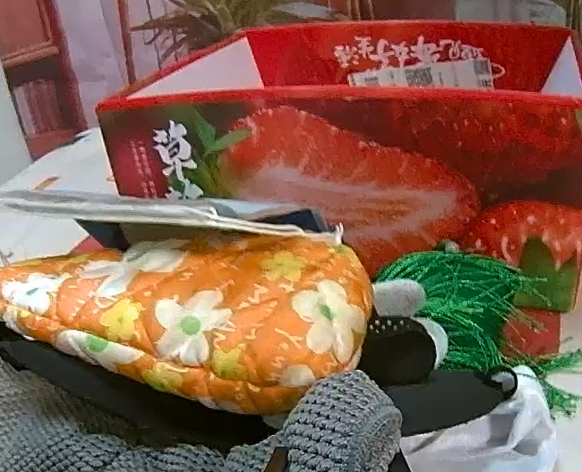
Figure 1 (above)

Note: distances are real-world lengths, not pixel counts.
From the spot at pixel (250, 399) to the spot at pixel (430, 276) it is 13 cm.
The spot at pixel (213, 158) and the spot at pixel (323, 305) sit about 17 cm from each other.
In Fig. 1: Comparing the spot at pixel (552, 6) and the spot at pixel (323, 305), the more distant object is the spot at pixel (552, 6).
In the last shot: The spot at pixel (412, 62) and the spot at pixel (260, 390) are 39 cm apart.
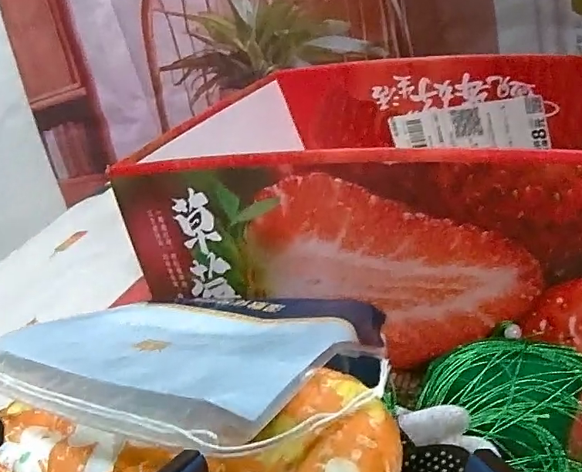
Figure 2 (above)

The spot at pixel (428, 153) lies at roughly 25 cm from the camera.
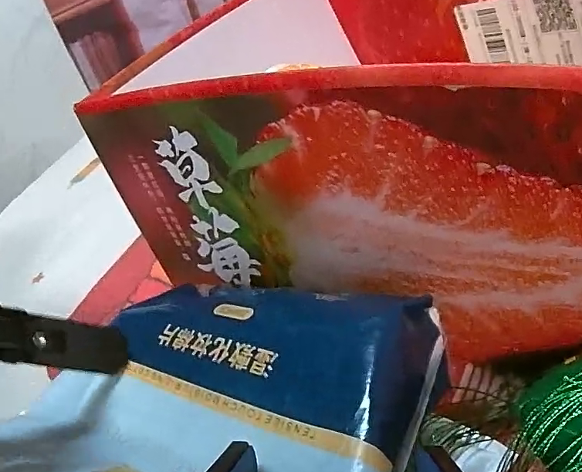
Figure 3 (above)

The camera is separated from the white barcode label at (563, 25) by 33 cm.
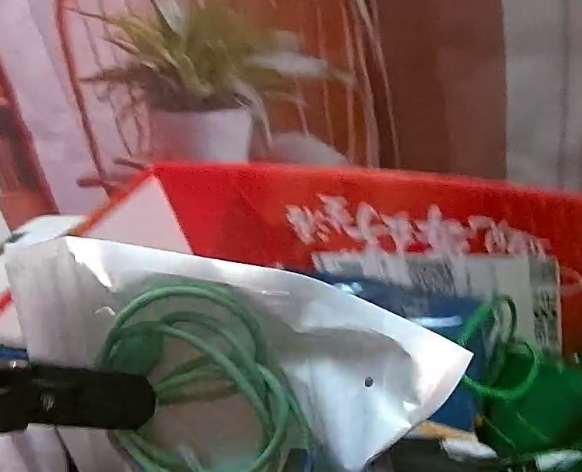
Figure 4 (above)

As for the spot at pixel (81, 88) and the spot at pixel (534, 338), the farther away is the spot at pixel (81, 88).
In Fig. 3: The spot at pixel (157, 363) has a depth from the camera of 18 cm.
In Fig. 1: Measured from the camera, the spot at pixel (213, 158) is 36 cm away.
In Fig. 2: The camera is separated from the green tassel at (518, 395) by 23 cm.
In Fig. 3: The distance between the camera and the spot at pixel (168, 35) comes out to 89 cm.
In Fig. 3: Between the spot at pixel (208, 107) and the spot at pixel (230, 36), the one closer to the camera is the spot at pixel (208, 107).
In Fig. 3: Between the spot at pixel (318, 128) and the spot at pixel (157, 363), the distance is 9 cm.
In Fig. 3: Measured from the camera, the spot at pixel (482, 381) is 22 cm away.
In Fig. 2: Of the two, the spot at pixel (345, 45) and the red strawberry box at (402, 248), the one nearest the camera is the red strawberry box at (402, 248).
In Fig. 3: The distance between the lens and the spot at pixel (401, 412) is 15 cm.
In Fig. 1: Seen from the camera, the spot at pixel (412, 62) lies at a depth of 51 cm.
